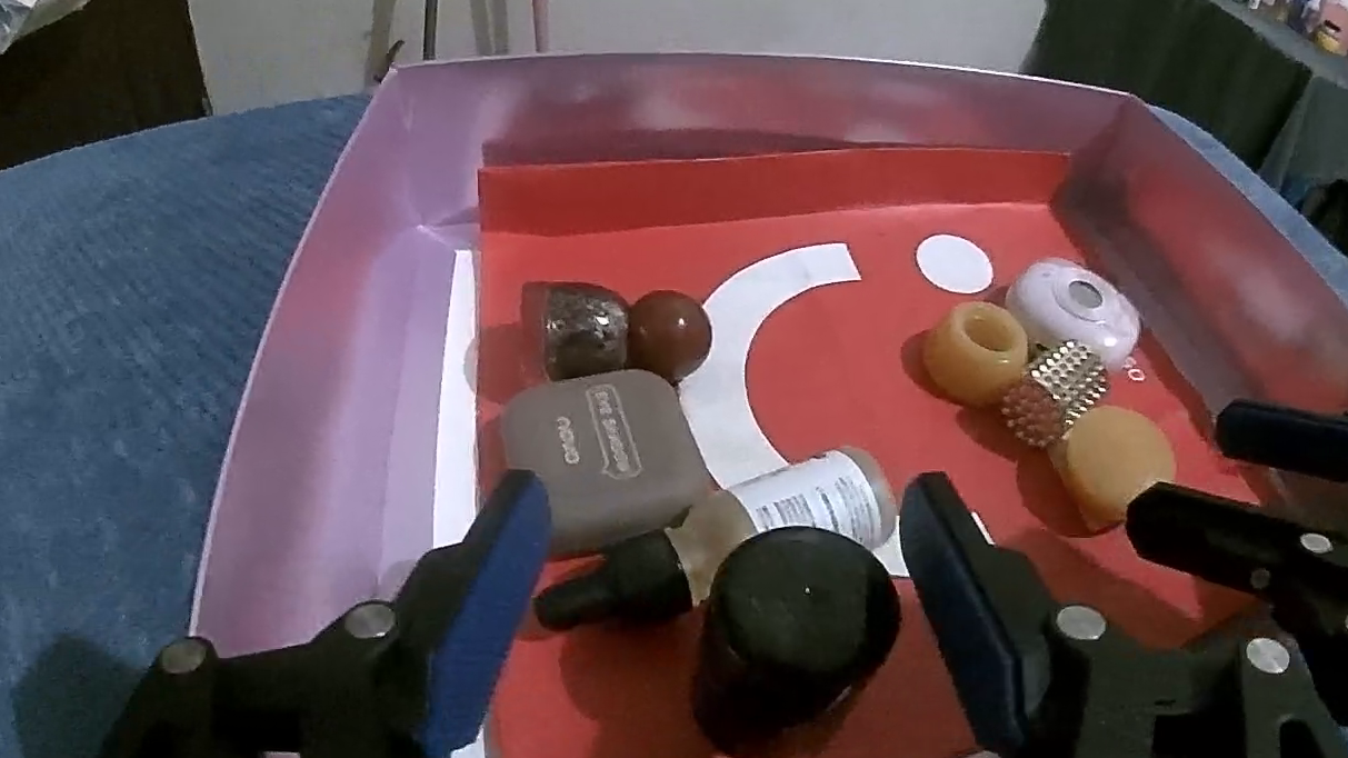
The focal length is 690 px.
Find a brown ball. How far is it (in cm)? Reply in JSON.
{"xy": [670, 336], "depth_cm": 19.4}
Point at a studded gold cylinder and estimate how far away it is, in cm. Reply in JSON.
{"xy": [1054, 395], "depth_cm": 18.8}
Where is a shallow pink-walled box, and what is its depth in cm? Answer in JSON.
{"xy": [328, 310], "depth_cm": 15.0}
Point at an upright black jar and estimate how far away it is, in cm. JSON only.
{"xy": [800, 638], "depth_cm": 10.5}
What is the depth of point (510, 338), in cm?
21.2
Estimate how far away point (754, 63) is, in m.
0.231
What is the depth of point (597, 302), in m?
0.191
